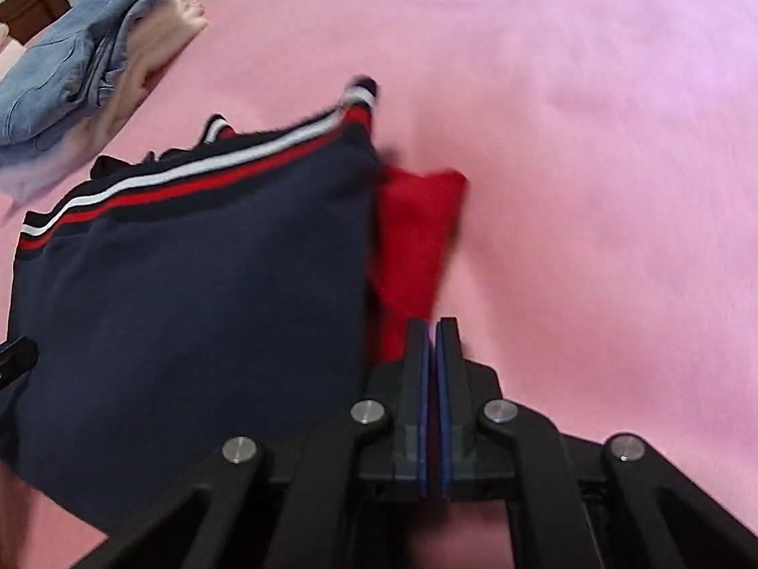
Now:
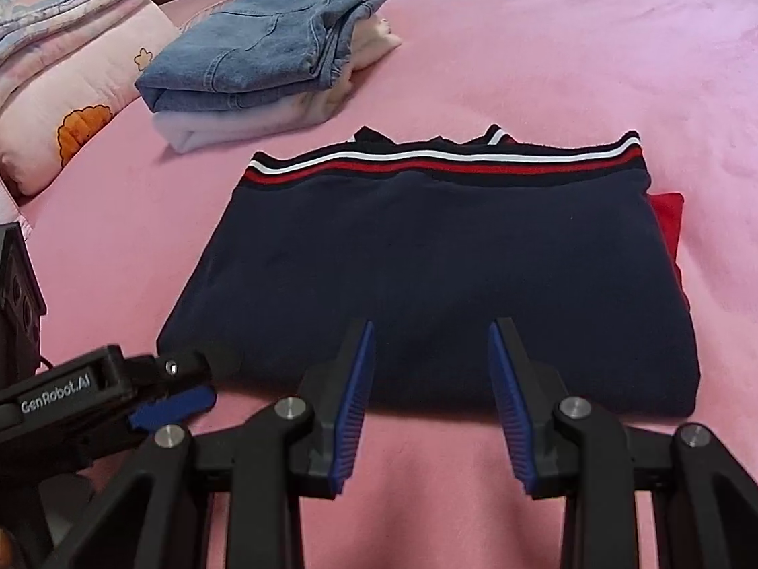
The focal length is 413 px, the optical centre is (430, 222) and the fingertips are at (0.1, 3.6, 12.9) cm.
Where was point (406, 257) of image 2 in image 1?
[87, 338]
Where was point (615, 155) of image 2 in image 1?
[331, 126]
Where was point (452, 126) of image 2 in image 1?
[192, 126]
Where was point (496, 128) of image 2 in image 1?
[216, 119]
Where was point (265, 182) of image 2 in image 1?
[32, 248]
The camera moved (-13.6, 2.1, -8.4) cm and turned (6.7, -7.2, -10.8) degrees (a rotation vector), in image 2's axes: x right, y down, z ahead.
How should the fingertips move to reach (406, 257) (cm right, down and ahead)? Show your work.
Same point in image 1: (87, 338)
Lens distortion: too large to triangulate
Estimated depth ≈ 23.4 cm
Right of the camera = (x − centre x) × depth / focal length = (406 − 430) × 23.4 / 413 = -1.4 cm
Down from the camera = (y − centre y) × depth / focal length = (257 − 222) × 23.4 / 413 = 2.0 cm
Offset = (right, down, depth) − fingertips = (-1.4, 2.0, 23.4) − (0.1, 3.6, 12.9) = (-1.5, -1.6, 10.5) cm
If I closed now, would that point be between the fingertips? no
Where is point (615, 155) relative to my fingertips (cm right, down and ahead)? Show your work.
Same point in image 1: (331, 126)
Lens distortion: too large to triangulate
Estimated depth ≈ 25.1 cm
Right of the camera ≈ 12.2 cm
Down from the camera ≈ -4.4 cm
Offset = (right, down, depth) − fingertips = (12.2, -4.4, 25.1) − (0.1, 3.6, 12.9) = (12.1, -8.0, 12.2) cm
If I closed now, would that point be between the fingertips? no
